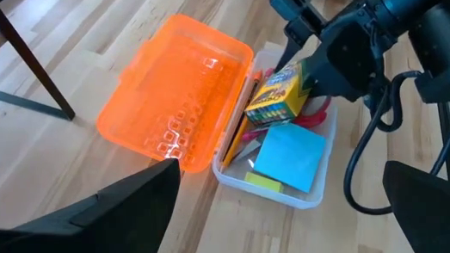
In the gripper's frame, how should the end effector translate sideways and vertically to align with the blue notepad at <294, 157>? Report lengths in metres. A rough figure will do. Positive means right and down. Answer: +0.03, +0.10
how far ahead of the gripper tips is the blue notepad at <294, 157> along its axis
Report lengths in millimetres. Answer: 226
